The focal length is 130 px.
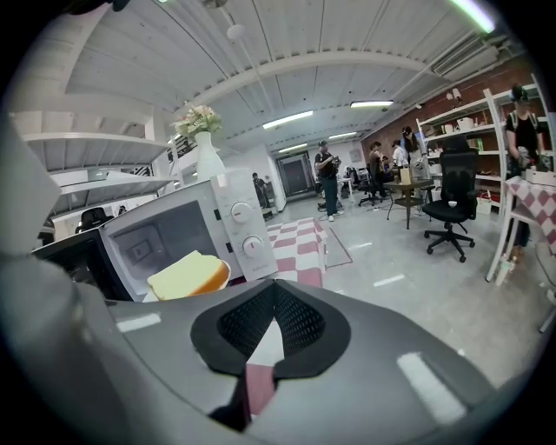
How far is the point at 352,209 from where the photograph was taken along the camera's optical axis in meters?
3.098

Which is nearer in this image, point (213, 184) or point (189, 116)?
point (213, 184)

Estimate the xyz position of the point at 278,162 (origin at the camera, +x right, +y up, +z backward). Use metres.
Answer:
(0.049, 2.245, -5.137)

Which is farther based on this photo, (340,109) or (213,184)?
(340,109)

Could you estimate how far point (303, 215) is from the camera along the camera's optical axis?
3483 millimetres

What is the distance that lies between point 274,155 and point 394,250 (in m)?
5.023

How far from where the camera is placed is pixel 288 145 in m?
4.758

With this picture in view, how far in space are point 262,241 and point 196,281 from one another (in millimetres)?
152

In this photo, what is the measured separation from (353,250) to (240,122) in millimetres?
3789

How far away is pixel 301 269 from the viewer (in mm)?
301

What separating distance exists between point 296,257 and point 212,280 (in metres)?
0.257

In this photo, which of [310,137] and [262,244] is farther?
[310,137]

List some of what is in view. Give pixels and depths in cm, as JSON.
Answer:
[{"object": "bread", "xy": [188, 275], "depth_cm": 14.7}]

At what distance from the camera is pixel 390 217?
1.999m

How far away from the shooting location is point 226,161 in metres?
4.651

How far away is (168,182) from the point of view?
1288 millimetres

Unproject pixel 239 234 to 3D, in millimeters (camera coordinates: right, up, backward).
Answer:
(-75, -32, -253)

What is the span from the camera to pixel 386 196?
10.318 ft
